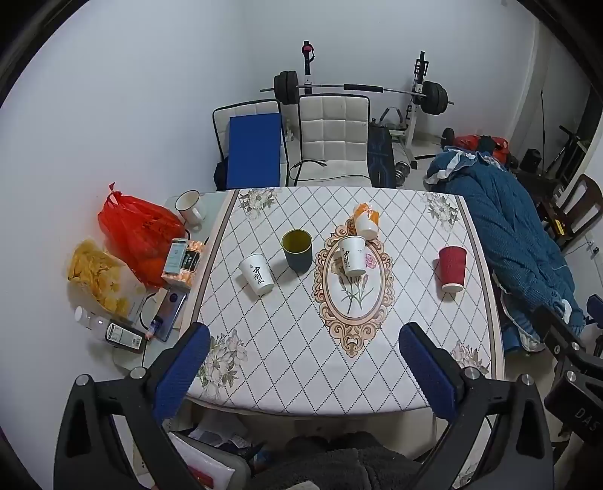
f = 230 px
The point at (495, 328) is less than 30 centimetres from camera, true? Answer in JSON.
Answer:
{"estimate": false}
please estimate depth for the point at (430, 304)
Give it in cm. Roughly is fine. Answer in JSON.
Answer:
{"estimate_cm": 52}
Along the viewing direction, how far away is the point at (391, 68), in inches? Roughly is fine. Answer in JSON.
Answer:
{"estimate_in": 57}
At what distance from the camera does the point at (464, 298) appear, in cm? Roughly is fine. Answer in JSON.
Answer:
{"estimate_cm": 51}
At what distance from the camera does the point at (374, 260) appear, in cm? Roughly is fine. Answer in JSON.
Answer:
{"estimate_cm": 60}
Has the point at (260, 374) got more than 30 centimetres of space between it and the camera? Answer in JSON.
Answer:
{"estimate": true}
